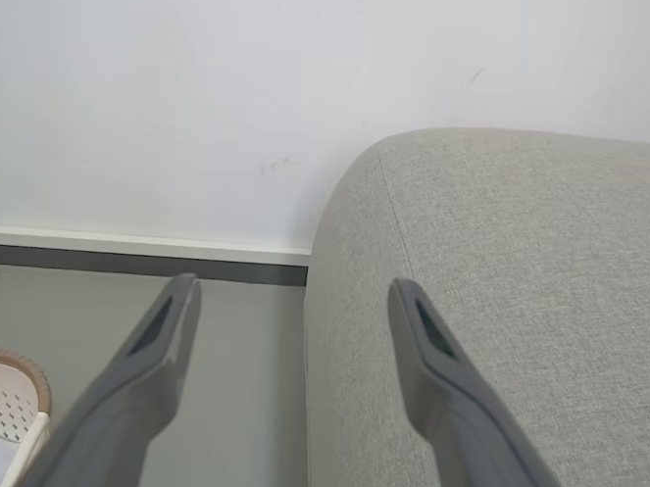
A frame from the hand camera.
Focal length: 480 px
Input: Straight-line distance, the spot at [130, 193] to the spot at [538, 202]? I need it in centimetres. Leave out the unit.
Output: 51.2
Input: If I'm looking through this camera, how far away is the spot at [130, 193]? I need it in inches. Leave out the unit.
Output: 25.0
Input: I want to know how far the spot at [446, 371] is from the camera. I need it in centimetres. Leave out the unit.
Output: 7.8
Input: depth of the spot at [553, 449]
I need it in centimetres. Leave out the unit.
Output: 20.0
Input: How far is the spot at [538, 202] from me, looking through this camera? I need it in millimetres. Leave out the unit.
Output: 332
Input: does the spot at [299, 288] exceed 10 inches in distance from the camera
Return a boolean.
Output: True
